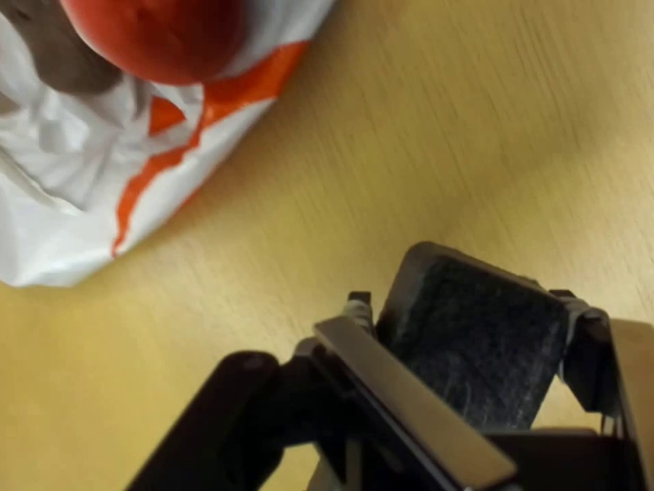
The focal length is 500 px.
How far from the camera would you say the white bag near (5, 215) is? 33.5 centimetres
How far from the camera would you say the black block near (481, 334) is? 13.6 centimetres
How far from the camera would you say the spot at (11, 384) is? 41.7 centimetres
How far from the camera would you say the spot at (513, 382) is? 13.6 centimetres
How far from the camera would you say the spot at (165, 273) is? 34.2 centimetres
